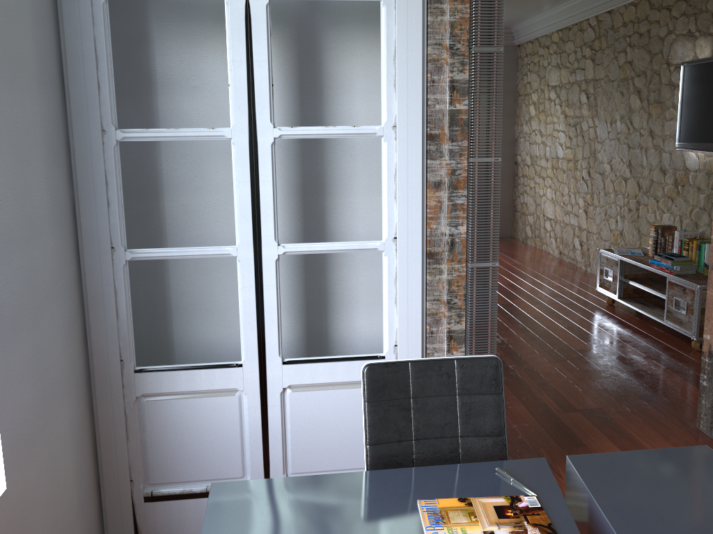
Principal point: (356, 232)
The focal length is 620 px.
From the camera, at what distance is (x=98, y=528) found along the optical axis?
2.35m

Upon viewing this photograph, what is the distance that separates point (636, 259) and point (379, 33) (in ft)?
11.8

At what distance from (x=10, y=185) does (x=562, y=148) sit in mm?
6851

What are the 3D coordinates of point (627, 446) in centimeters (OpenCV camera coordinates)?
(137, 108, 313)

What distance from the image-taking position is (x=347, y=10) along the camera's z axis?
99.4 inches

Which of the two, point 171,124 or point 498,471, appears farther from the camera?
point 171,124

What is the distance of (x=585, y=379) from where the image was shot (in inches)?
156

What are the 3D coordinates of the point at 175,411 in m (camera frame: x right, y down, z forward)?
(-0.69, 0.68, 2.36)

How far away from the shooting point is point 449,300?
2.39 m

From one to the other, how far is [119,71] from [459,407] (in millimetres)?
1821

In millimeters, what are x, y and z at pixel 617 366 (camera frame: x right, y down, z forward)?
(1767, 906, 4177)

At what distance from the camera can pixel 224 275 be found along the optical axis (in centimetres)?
264

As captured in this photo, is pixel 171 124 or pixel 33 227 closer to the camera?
pixel 33 227

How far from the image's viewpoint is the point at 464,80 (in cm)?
226

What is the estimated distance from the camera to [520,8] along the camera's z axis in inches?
286

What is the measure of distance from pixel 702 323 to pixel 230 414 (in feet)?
11.4

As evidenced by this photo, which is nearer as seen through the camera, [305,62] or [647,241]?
[305,62]

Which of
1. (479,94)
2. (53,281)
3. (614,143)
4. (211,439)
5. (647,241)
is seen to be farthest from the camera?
(614,143)

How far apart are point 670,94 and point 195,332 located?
4.68 meters

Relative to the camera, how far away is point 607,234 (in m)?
6.53

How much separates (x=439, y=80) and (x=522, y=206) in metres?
6.92

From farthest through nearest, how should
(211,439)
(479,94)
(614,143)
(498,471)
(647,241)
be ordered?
(614,143), (647,241), (211,439), (479,94), (498,471)

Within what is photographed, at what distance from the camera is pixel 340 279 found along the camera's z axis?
8.87 feet
